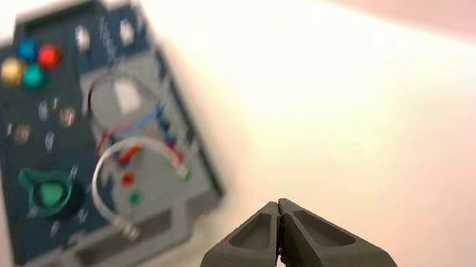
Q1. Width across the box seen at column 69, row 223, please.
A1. About 21.7 centimetres.

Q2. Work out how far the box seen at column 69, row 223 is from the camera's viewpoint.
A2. Its depth is about 31.6 centimetres.

